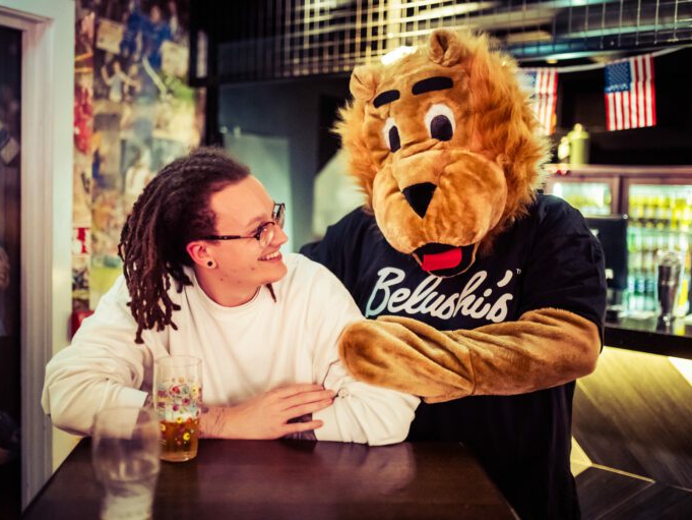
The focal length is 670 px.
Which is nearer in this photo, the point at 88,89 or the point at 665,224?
the point at 88,89

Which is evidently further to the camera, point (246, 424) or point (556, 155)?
point (556, 155)

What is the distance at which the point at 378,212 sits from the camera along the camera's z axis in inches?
68.5

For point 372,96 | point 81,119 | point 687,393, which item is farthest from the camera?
point 81,119

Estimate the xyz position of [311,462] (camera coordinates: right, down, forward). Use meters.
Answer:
(-0.07, 0.42, 1.41)

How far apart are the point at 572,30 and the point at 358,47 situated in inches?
40.6

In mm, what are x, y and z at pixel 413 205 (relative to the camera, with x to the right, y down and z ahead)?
(164, -134, 1646)

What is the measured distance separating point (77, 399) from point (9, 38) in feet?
6.67

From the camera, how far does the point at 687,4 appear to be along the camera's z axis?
2869 mm

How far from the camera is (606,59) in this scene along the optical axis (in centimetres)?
403

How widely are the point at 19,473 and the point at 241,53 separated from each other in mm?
2474

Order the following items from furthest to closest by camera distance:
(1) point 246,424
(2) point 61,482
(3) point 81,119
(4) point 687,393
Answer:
(3) point 81,119
(4) point 687,393
(1) point 246,424
(2) point 61,482

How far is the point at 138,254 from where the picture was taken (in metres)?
1.68

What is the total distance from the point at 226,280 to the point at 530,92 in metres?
0.91

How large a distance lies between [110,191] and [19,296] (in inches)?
25.5

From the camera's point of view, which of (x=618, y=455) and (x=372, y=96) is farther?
(x=618, y=455)

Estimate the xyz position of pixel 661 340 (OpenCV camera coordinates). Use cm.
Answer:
(122, 31, 263)

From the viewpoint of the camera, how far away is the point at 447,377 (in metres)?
1.55

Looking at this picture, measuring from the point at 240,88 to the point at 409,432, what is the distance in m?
3.89

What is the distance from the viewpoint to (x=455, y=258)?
1.68 m

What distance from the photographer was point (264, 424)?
1526 mm

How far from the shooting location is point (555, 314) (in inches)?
62.2

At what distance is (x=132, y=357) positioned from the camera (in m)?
1.65
